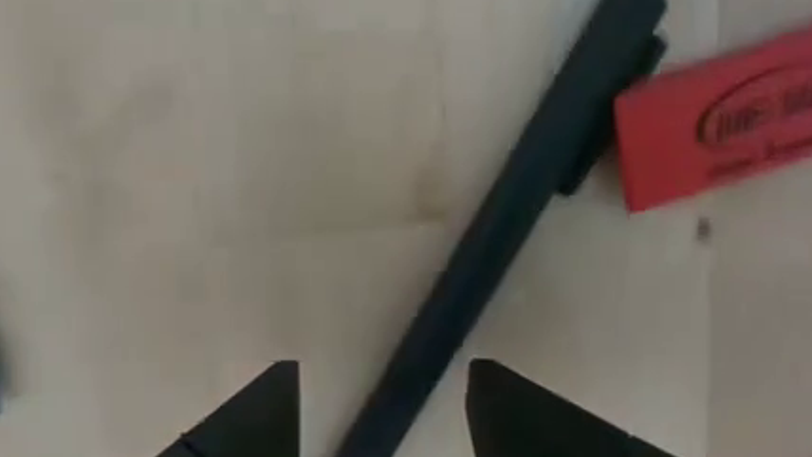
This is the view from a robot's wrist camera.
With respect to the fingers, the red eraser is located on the right.
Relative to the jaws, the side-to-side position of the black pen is 18 millimeters right.
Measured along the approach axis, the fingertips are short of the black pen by 9 millimeters.
